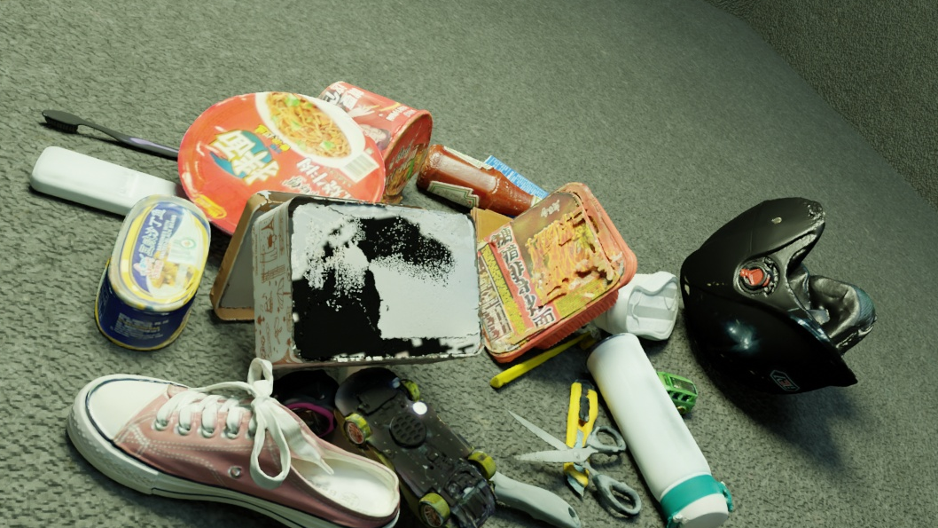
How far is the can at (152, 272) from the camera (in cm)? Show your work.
Endpoints: (181, 198), (126, 348)
Physical size ≈ 13.4 cm
Size in pixels = √((181 − 126)² + (348 − 198)²) = 160 px
Focal length ≈ 810 px
Depth = focal length × physical size / size in pixels = 810 × 13.4 / 160 = 67.8 cm
